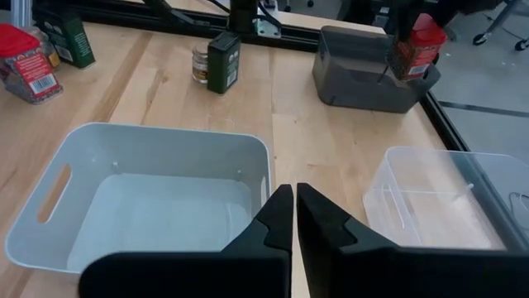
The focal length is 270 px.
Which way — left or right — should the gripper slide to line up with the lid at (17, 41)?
Left.
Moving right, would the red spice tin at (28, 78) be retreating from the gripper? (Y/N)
N.
